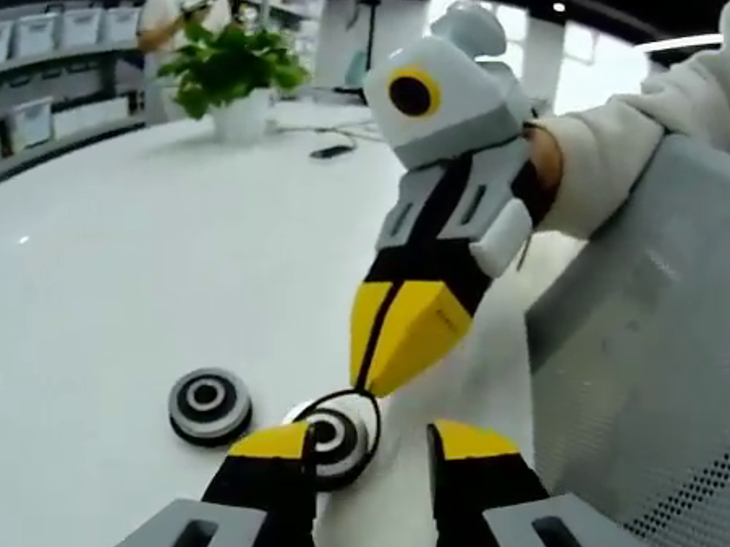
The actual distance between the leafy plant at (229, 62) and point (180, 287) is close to 60.1 cm.
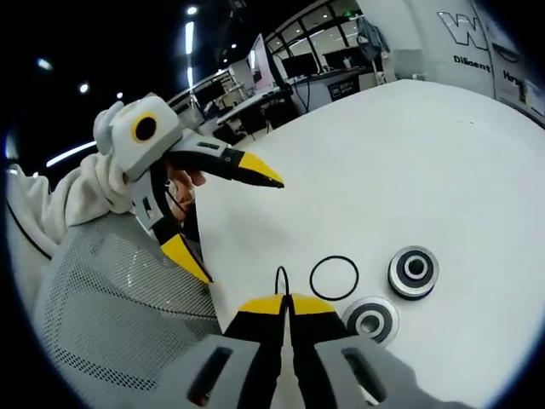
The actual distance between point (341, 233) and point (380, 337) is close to 11.2 cm.
